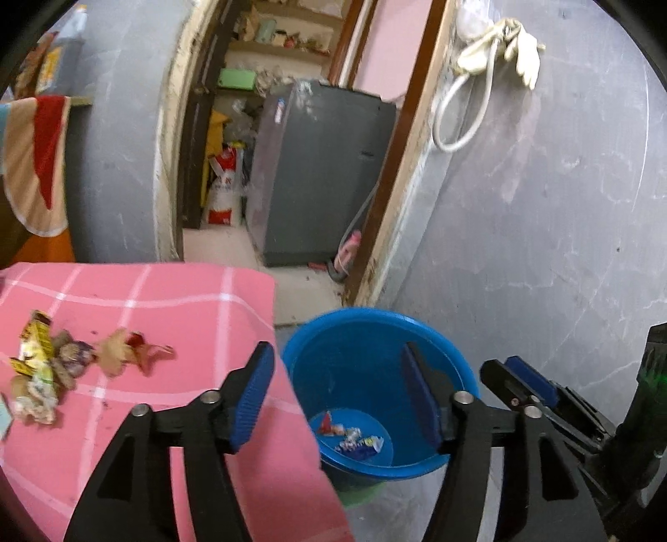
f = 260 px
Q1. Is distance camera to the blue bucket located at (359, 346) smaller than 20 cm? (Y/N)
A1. N

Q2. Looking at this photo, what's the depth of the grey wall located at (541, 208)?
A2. 45.8 cm

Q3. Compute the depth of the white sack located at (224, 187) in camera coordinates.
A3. 132.6 cm

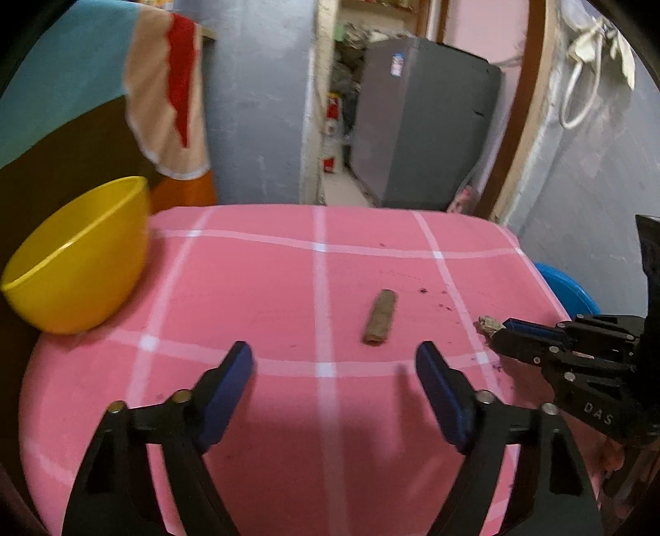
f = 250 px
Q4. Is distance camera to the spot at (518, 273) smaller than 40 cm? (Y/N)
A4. Y

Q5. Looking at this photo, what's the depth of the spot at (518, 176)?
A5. 64.7 cm

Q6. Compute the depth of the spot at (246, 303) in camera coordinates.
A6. 15.2 cm

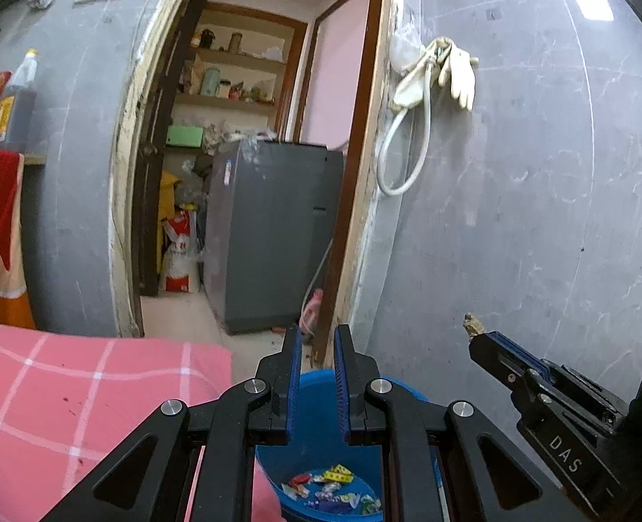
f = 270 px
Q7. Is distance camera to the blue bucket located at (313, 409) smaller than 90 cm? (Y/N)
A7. Y

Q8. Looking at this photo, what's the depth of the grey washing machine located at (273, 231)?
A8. 110.5 cm

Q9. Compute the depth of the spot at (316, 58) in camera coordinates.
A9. 150.0 cm

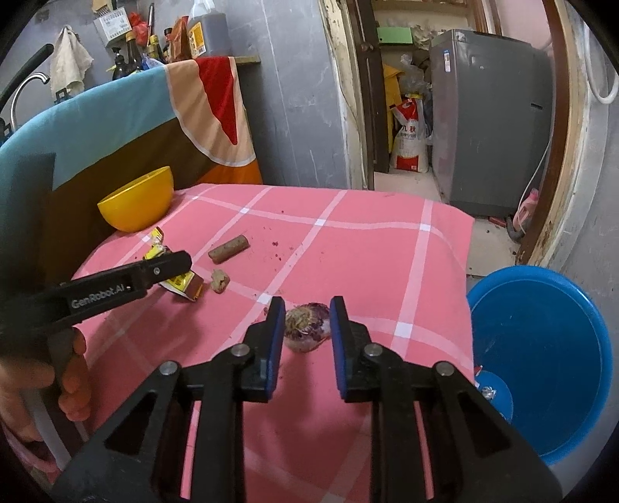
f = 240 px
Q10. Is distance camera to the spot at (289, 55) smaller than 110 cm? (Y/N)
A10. Y

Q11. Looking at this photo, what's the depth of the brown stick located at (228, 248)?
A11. 22.2 cm

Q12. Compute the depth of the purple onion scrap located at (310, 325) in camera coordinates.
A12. 13.0 cm

